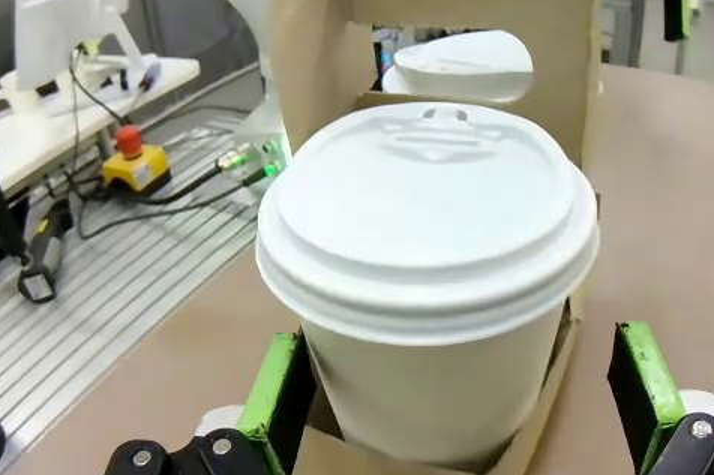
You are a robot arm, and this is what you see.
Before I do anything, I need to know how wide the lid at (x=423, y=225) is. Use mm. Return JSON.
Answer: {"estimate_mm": 77}
